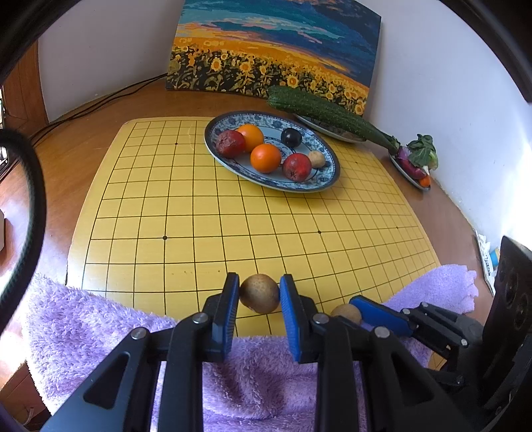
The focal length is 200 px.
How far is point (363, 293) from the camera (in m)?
0.164
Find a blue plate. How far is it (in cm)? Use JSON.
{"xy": [320, 179], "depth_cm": 23.0}
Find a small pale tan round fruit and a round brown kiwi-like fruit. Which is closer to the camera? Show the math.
Small pale tan round fruit: at (316, 158), depth ~ 23.3 cm
Round brown kiwi-like fruit: at (259, 290), depth ~ 11.8 cm
Depths: 11.8 < 23.3
Closer to the camera: round brown kiwi-like fruit
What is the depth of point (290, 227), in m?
0.188
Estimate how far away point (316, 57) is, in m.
0.335
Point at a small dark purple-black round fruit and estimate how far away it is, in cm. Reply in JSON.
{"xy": [291, 137], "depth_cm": 24.8}
